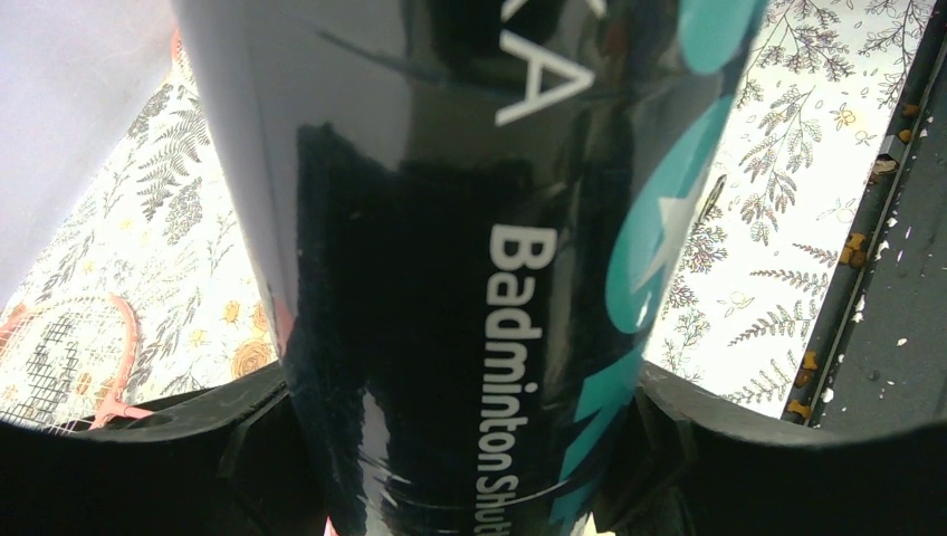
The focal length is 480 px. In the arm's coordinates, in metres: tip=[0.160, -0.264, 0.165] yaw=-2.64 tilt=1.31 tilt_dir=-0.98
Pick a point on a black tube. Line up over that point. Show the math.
Black tube: at (465, 142)
Going straight down, the gripper lands at: (562, 405)
Offset right in the image ≈ 0.038 m (measured in the arm's xy plane; from this camera angle, the point appears left of the landing spot)
Offset up in the image ≈ -0.012 m (measured in the arm's xy plane; from this camera angle, the point appears above the landing spot)
Image right, in the arm's axes = (cos(yaw), sin(yaw)) = (cos(-2.64), sin(-2.64)) = (-0.877, -0.481)
Image up, in the arm's axes = (-sin(yaw), cos(yaw)) = (0.481, -0.877)
Move = offset right × image right + offset up × image up = 0.038 × (-0.877, -0.481) + (-0.012) × (0.481, -0.877) = (-0.039, -0.008) m
Goal = tip + move = (0.160, -0.264) + (-0.039, -0.008) = (0.121, -0.272) m
Length of the move = √((-0.039)² + (-0.008)²) = 0.040 m
Lined up before the move (within 0.02 m)? 0.040 ≥ 0.02, so no
